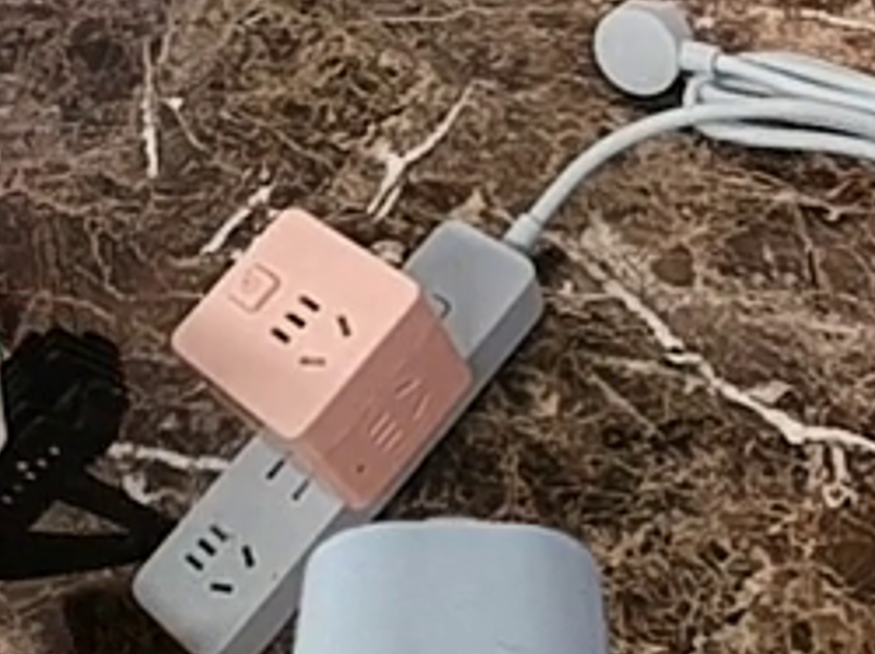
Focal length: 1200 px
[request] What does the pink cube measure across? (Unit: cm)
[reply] 8.0
